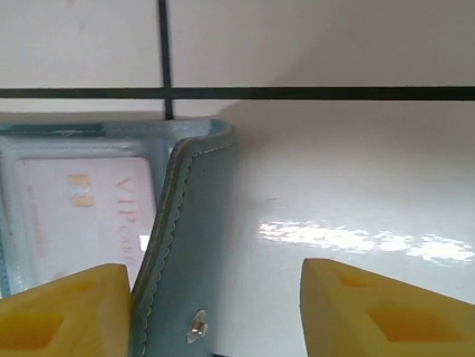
> Does reaching the pale card at column 83, row 208 mean moving the hand left or right?
left
> How far ahead of the fingertips is the pale card at column 83, row 208, measured along the gripper's pointing direction, in centimetres? A rough figure will do.
6
